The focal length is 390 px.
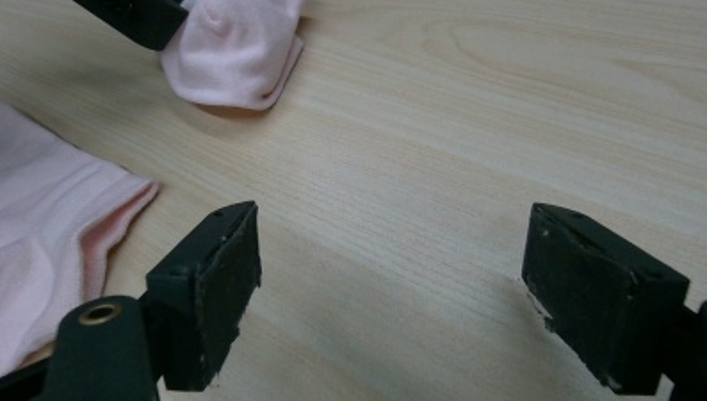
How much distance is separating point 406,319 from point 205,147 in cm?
11.2

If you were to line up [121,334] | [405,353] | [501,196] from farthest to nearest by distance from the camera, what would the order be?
1. [501,196]
2. [405,353]
3. [121,334]

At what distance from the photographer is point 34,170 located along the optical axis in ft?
0.561

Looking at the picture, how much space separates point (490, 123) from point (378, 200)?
5.4 cm

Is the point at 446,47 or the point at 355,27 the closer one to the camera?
the point at 446,47

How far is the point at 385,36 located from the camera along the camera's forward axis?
18.9 cm

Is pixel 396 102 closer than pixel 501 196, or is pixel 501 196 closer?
pixel 501 196

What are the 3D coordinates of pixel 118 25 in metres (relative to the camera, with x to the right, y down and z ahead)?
(-0.097, -0.072, 0.160)

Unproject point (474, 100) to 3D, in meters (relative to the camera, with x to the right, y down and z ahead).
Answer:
(0.049, -0.040, 0.156)

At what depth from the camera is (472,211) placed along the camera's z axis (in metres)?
0.128

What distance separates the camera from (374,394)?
0.340ft

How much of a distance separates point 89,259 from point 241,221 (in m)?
0.093

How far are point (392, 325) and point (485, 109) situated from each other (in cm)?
9.2

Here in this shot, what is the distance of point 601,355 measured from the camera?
0.069 m

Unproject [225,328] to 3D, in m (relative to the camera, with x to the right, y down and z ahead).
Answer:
(-0.025, 0.025, 0.075)

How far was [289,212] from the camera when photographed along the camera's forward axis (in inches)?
5.55

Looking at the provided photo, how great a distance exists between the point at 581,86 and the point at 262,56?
133 mm

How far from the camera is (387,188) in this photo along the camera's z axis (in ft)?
0.457

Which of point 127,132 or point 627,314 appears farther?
point 127,132

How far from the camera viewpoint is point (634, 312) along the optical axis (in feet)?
0.203

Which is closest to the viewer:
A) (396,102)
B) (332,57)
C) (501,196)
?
(501,196)

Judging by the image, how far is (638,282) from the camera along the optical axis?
6.1 centimetres

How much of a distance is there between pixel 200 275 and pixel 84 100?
0.627 feet
